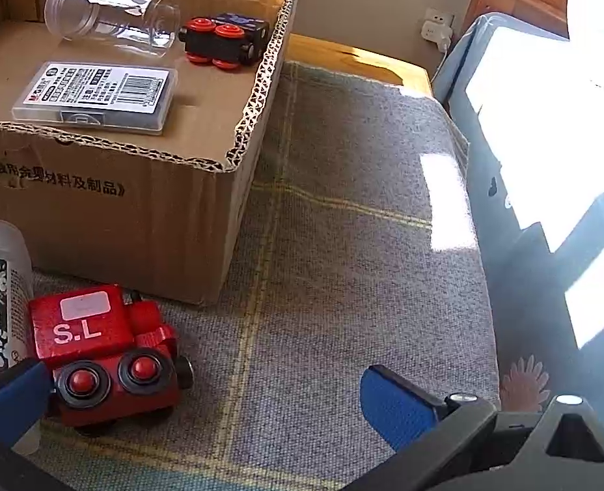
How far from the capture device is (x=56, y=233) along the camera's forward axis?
0.17 metres

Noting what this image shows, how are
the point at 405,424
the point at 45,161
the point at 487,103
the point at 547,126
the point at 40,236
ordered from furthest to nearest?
the point at 487,103, the point at 547,126, the point at 40,236, the point at 45,161, the point at 405,424

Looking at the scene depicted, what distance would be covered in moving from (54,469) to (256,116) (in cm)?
15.1

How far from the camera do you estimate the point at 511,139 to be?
0.88 m

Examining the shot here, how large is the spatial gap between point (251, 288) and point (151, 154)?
3.59 inches

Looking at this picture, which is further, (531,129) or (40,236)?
(531,129)

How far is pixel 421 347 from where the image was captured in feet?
0.72

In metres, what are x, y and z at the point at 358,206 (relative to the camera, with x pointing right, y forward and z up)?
(0.032, 0.276, 0.022)

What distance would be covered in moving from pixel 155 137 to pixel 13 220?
104 millimetres

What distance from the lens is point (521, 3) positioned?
105.9 cm

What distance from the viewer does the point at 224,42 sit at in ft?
1.01

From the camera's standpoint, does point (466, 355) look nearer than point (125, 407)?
No

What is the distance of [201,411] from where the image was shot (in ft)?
0.57

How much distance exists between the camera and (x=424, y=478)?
67 millimetres

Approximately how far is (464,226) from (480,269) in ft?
0.11

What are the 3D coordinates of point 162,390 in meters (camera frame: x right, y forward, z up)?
(-0.045, 0.150, -0.048)

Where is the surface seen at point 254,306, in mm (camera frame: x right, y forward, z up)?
(-21, 213, -27)

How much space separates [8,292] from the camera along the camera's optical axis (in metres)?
0.14

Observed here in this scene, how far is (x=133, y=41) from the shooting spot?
31.4cm

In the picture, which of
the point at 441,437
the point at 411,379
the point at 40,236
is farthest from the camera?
the point at 411,379

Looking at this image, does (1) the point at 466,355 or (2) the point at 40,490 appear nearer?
(2) the point at 40,490

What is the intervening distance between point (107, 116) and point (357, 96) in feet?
0.64

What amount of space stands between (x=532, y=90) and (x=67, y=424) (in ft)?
3.12
